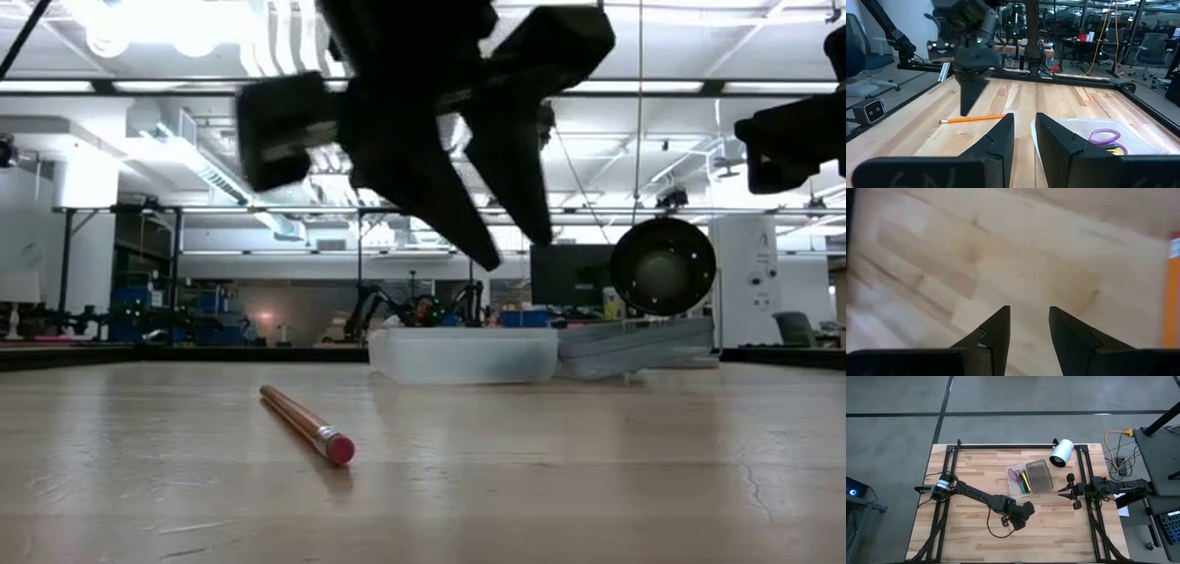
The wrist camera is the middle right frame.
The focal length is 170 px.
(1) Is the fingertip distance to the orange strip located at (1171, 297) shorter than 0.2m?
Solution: yep
